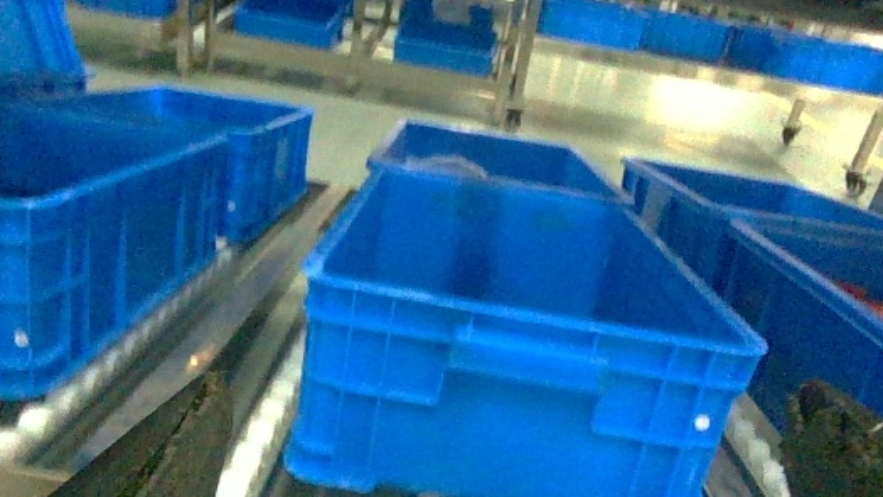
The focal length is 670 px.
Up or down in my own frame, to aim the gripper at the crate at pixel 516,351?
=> down
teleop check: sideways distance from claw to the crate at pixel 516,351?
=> 0.045 metres to the right
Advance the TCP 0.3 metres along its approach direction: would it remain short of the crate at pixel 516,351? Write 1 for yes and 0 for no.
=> 0
